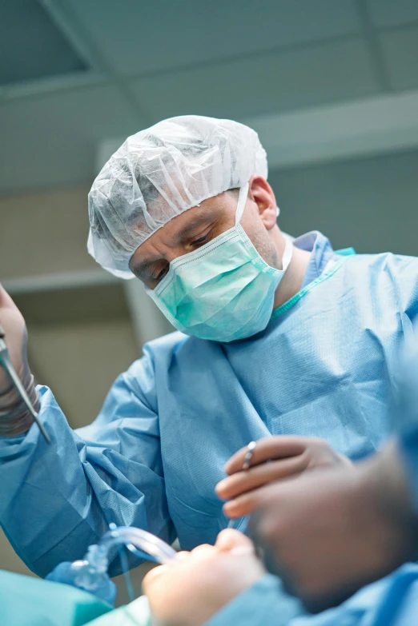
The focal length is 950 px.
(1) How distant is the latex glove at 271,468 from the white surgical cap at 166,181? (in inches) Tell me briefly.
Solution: My estimate is 16.9 inches.
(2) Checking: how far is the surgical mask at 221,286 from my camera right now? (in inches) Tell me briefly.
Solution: 47.5 inches.
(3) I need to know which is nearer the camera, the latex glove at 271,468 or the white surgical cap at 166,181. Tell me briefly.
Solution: The latex glove is closer.
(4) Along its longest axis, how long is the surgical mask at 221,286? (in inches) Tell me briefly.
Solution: 7.2 inches, roughly.
